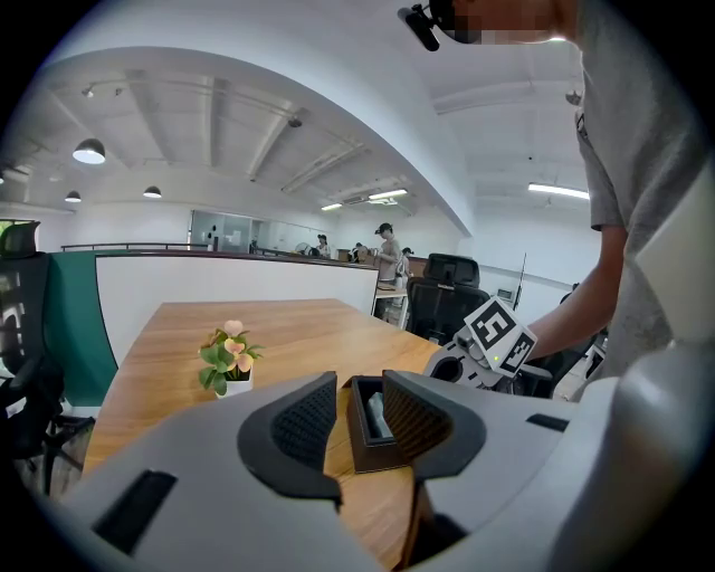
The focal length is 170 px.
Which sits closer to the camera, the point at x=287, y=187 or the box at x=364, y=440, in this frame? the box at x=364, y=440
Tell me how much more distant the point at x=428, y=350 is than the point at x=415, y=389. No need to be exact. ~21 inches
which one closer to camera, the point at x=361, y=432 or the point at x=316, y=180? the point at x=361, y=432
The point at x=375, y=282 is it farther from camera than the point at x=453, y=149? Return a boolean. false
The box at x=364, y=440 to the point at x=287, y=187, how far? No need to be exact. ~253 inches
